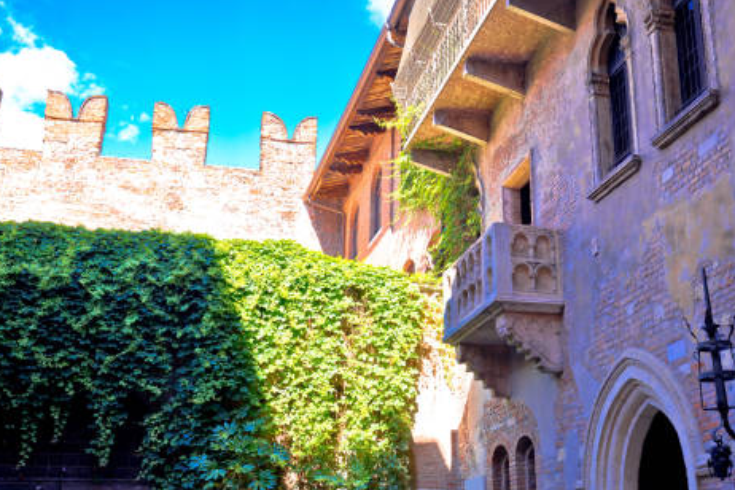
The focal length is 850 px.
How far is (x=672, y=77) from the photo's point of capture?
787 centimetres

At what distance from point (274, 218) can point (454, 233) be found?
10802 millimetres

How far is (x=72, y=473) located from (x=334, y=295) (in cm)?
455

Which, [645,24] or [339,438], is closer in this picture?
[645,24]

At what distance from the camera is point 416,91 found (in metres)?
13.1

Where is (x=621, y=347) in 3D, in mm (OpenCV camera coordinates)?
(2477, 1001, 8155)

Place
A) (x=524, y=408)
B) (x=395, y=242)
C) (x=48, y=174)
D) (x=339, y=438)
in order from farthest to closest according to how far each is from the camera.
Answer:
(x=48, y=174), (x=395, y=242), (x=339, y=438), (x=524, y=408)

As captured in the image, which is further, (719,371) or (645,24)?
(645,24)

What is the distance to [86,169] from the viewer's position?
73.4ft

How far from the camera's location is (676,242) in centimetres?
736

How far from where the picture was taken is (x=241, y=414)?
12.0 m

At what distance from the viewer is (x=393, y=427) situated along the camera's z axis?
1261 centimetres

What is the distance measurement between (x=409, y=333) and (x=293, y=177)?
11296mm

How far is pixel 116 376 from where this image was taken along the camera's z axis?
39.5ft

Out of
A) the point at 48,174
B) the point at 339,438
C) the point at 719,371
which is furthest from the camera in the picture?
the point at 48,174

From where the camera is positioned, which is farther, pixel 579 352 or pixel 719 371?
pixel 579 352

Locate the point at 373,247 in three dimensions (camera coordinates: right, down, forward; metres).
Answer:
(0.12, 0.05, 18.36)

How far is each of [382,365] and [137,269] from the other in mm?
3917

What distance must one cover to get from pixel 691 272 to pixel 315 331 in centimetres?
679

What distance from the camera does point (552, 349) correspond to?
9.36 meters

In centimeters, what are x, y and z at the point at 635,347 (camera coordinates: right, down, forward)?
(253, 97, 787)

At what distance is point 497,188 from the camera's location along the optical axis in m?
11.6

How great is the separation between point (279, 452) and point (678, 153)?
6.87m
